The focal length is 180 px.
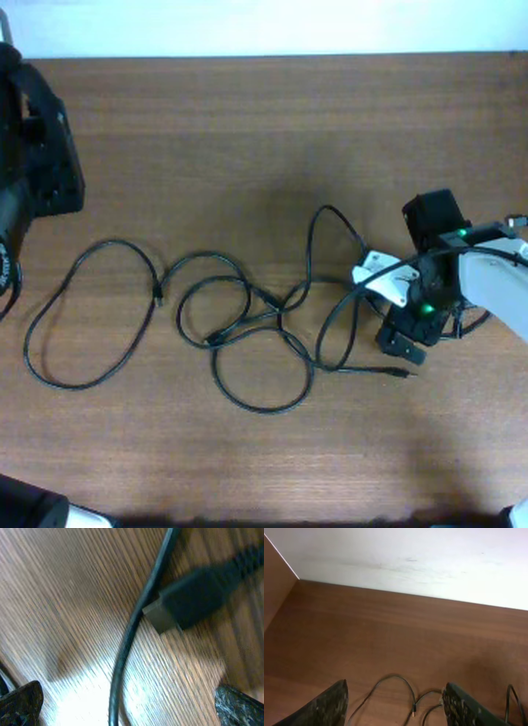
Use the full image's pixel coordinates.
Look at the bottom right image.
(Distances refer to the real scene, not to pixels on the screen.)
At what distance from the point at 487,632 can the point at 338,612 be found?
0.575 metres

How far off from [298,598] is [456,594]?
0.661m

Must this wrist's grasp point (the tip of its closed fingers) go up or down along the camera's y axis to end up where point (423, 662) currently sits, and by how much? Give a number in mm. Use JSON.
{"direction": "down", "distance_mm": 86}

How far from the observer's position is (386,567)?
653 mm

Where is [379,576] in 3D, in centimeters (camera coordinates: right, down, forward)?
(-6.4, -19.8, 70.5)

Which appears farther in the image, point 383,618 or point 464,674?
point 383,618

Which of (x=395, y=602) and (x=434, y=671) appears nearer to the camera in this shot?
(x=434, y=671)

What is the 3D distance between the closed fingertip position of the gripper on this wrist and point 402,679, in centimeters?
50.0

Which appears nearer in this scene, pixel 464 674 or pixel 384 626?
pixel 464 674

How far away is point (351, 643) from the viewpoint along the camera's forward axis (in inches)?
25.63

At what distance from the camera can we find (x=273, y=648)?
25.97 inches

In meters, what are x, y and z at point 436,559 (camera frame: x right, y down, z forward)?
(0.133, -0.220, 0.575)

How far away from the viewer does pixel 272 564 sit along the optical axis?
27.23 inches

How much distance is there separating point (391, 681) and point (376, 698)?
0.224ft

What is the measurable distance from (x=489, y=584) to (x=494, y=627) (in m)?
0.161

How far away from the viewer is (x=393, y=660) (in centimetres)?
61.0

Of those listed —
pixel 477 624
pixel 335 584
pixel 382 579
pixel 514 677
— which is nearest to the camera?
pixel 514 677

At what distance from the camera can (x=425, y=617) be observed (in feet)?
2.260

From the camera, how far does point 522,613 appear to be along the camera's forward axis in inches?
26.49

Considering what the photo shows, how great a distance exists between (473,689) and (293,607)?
0.755 metres

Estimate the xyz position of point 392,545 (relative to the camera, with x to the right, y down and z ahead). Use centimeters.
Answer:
(-0.9, -25.9, 56.9)

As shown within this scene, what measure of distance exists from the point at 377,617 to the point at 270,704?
17.60 inches

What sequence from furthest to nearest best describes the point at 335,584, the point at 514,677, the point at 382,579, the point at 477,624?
the point at 335,584 > the point at 382,579 > the point at 477,624 > the point at 514,677

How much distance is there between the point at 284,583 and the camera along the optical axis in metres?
0.761

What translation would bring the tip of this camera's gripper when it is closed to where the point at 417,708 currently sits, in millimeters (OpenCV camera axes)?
(64, 210, 435)

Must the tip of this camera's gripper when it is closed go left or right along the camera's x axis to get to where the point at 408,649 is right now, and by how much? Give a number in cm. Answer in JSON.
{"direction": "right", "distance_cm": 4.3}

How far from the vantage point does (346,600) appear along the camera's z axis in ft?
2.473
